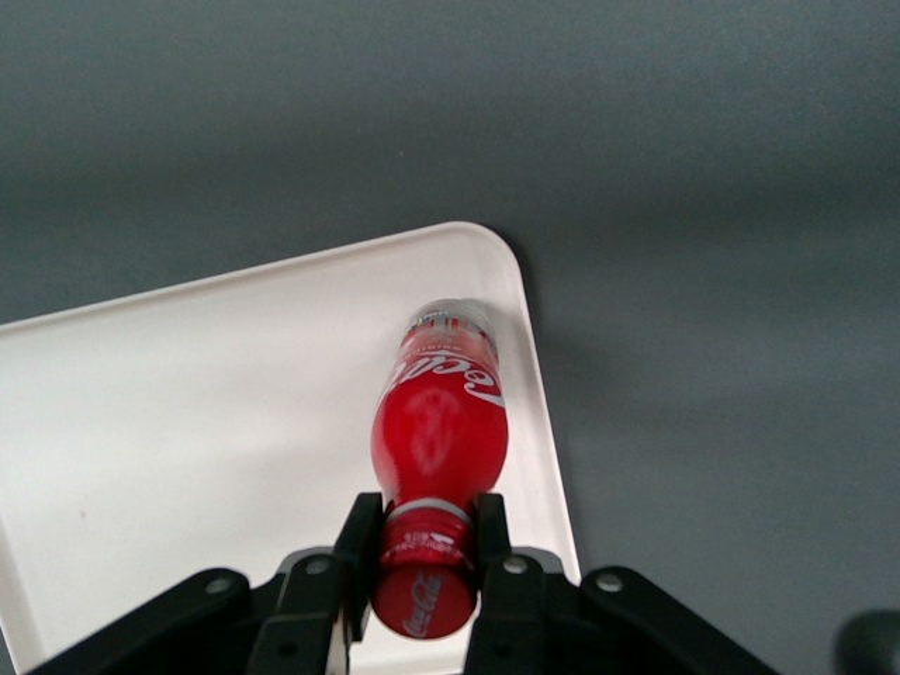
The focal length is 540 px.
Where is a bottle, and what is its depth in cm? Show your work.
Location: (439, 429)
Edge pixels: (376, 468), (501, 468)
Size in pixels = 501 - 376 = 125 px
True size ≈ 4.2 cm
Distance from the camera = focal length * true size / size in pixels = 540 * 4.2 / 125 = 18.1 cm
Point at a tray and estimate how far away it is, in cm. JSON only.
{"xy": [186, 422], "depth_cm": 33.4}
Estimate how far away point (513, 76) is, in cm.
29.1
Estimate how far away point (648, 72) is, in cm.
28.5
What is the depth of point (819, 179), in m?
0.286
